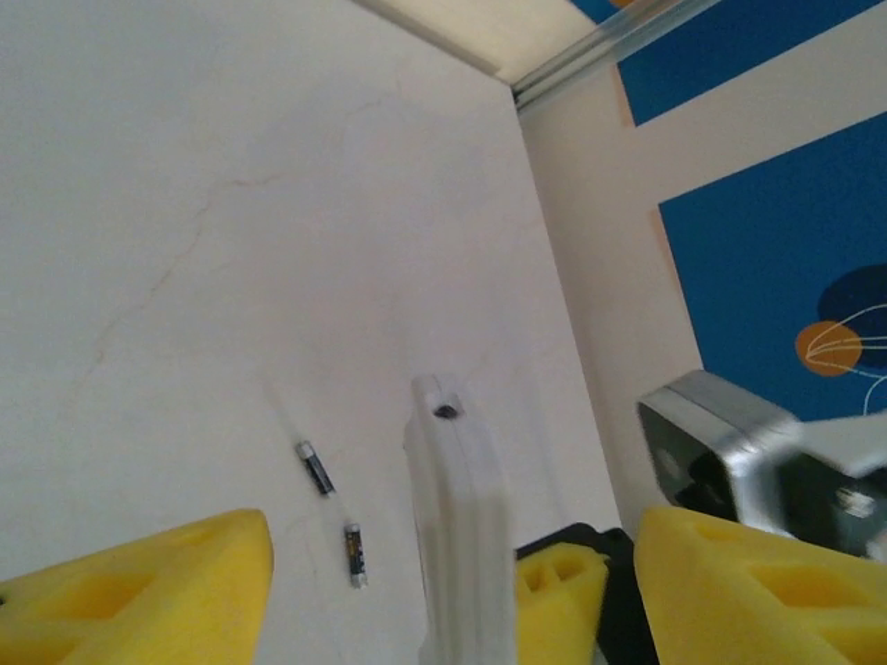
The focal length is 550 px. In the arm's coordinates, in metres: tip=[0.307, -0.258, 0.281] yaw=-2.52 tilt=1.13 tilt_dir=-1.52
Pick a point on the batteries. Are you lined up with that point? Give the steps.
Batteries: at (318, 467)
Going straight down, the gripper lands at: (33, 564)
Error right in the picture ≈ 0.150 m
Error up in the picture ≈ 0.064 m
Picture right, in the arm's axes = (cos(yaw), sin(yaw)) = (cos(-2.52), sin(-2.52)) = (-0.813, -0.582)
Picture up, in the arm's axes = (-sin(yaw), cos(yaw)) = (0.582, -0.813)
Move = error right × picture right + error up × picture up = 0.150 × (-0.813, -0.582) + 0.064 × (0.582, -0.813) = (-0.085, -0.139) m
Target = tip + move = (0.307, -0.258) + (-0.085, -0.139) = (0.222, -0.397) m
Length of the move = √((-0.085)² + (-0.139)²) = 0.163 m
Lined up (within 0.02 m)? 0.163 ≥ 0.02, so no
